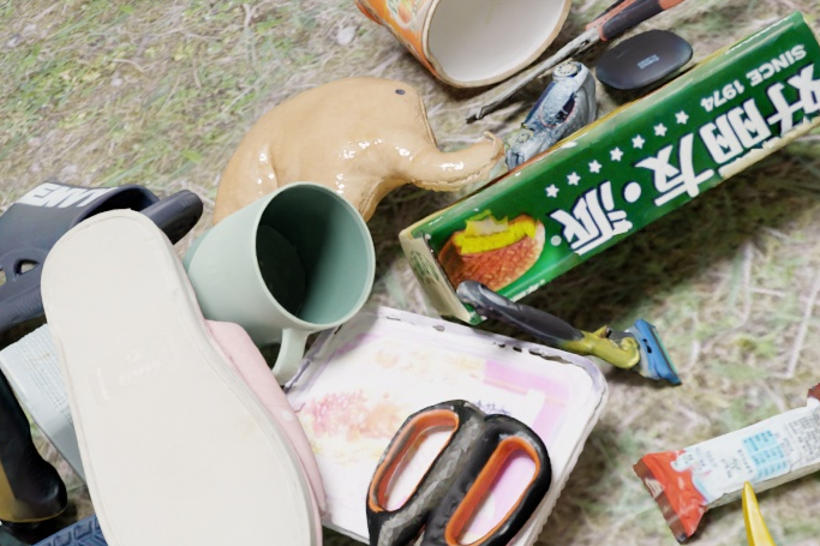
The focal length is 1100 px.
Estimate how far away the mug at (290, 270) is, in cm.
65.1
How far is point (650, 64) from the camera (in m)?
0.704
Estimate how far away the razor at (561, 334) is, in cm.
58.5
